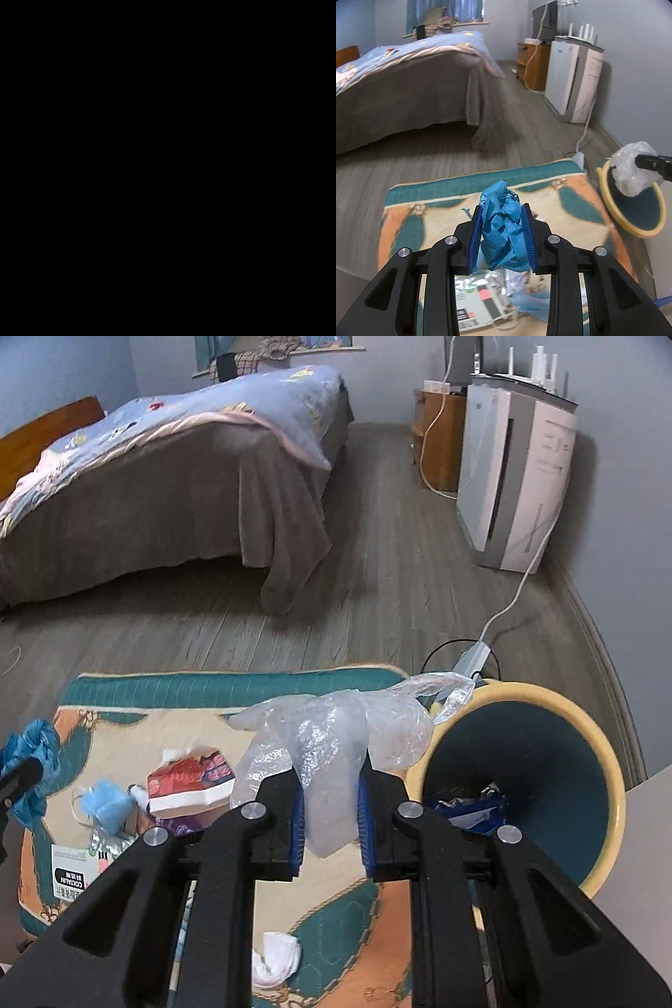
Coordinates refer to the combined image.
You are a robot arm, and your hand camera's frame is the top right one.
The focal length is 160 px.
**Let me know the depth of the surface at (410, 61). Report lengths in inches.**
19.8 in

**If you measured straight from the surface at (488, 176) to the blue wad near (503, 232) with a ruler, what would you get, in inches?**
10.6 in

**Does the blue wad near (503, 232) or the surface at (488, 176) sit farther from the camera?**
the surface at (488, 176)

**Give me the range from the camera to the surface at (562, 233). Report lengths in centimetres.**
28.4 cm

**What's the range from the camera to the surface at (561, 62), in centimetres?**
85.8 cm

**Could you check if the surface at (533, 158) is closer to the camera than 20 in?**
no

